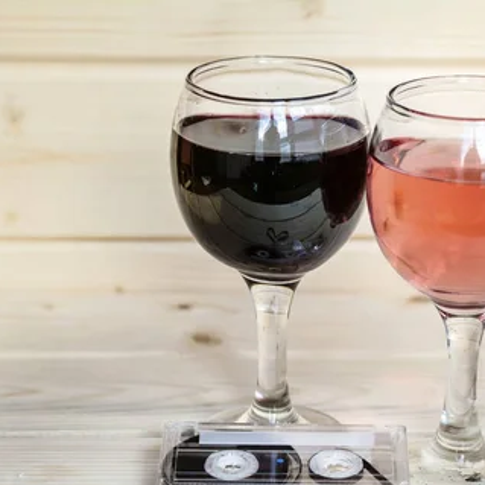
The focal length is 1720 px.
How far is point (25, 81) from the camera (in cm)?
88.2
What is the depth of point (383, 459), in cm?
71.6
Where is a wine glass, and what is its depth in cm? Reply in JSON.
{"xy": [470, 240], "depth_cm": 67.0}
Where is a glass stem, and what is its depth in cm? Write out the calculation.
Position in the image: (461, 391)
Opposite edges: (459, 462), (464, 316)
Size in the image = √((464 − 459)² + (462 − 316)²) = 146 px
Real size ≈ 6.2 cm
Distance from the camera = focal length × real size ÷ size in the image = 1720 × 6.2 ÷ 146 = 73.0 cm
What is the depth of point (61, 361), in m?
0.826
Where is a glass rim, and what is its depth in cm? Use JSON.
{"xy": [467, 79], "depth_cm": 72.7}
